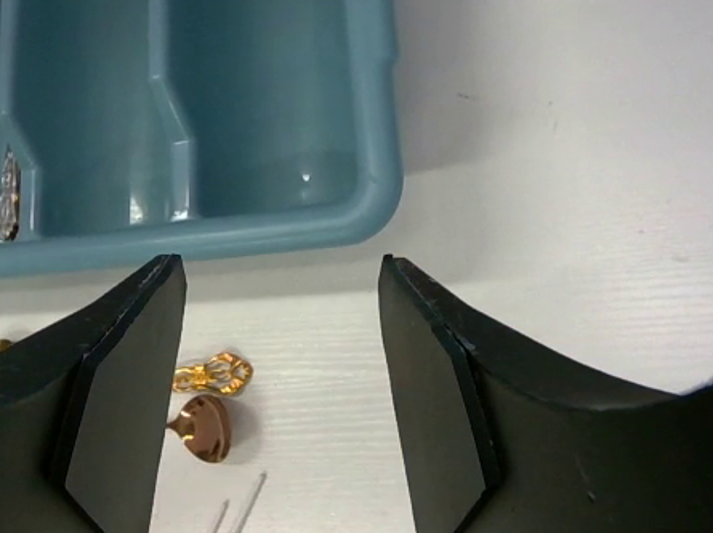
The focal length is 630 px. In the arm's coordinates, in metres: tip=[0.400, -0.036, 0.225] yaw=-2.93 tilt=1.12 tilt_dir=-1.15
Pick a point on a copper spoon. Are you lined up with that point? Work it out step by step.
Copper spoon: at (205, 429)
Where the gripper would land if lowered vertically: (444, 299)
Gap right in the image ≈ -0.141 m
Gap up in the image ≈ -0.075 m
Image right, in the arm's axes = (cos(yaw), sin(yaw)) = (cos(-2.93), sin(-2.93)) = (-0.978, -0.210)
Image up, in the arm's axes = (-sin(yaw), cos(yaw)) = (0.210, -0.978)
Move = gap right × image right + gap up × image up = -0.141 × (-0.978, -0.210) + (-0.075) × (0.210, -0.978) = (0.122, 0.103) m
Target = tip + move = (0.400, -0.036) + (0.122, 0.103) = (0.522, 0.067) m
Distance to move = √(0.122² + 0.103²) = 0.160 m
Lined up (within 0.02 m)? 0.160 ≥ 0.02, so no
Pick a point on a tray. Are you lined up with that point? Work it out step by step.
Tray: at (93, 240)
Where the gripper would land if lowered vertically: (444, 299)
Gap right in the image ≈ -0.168 m
Gap up in the image ≈ 0.030 m
Image right, in the arm's axes = (cos(yaw), sin(yaw)) = (cos(-2.93), sin(-2.93)) = (-0.978, -0.210)
Image up, in the arm's axes = (-sin(yaw), cos(yaw)) = (0.210, -0.978)
Move = gap right × image right + gap up × image up = -0.168 × (-0.978, -0.210) + 0.030 × (0.210, -0.978) = (0.171, 0.006) m
Target = tip + move = (0.400, -0.036) + (0.171, 0.006) = (0.571, -0.030) m
Distance to move = √(0.171² + 0.006²) = 0.171 m
Lined up (within 0.02 m)? 0.171 ≥ 0.02, so no
